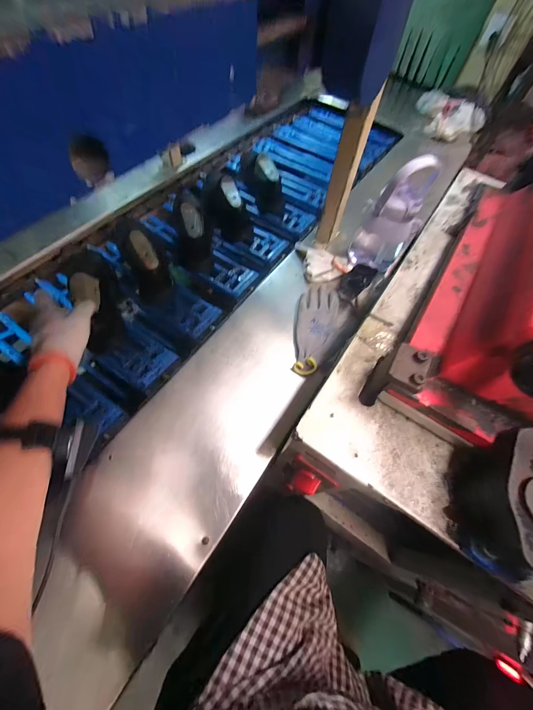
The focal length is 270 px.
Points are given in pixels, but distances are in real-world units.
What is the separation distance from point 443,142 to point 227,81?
47.27 inches

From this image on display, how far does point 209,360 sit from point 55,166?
0.361 metres

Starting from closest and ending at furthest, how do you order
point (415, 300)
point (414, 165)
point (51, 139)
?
point (51, 139), point (415, 300), point (414, 165)

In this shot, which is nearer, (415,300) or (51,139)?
(51,139)

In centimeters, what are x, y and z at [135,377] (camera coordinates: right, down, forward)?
(-25.5, 4.4, 52.3)

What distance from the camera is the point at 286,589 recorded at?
17.63 inches

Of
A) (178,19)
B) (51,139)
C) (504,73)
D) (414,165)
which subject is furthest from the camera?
(504,73)

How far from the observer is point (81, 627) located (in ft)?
1.062

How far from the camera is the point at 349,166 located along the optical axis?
1.722 ft

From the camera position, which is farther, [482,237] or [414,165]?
[414,165]

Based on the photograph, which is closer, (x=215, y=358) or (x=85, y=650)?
(x=85, y=650)

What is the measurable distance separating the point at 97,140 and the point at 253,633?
61.5 cm

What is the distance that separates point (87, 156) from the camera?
0.184 m

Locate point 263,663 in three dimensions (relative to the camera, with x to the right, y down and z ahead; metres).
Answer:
(-0.004, 0.443, 0.388)

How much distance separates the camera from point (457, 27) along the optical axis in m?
1.138

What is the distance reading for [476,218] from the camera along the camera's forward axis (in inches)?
17.93

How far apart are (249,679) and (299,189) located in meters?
1.079

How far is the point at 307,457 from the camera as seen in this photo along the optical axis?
337mm

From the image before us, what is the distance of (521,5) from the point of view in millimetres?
1018

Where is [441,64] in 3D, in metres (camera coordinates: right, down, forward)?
(0.793, -1.316, 1.224)

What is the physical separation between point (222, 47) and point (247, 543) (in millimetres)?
733

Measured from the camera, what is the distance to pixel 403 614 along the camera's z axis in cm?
90.6

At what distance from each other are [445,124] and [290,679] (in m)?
1.636
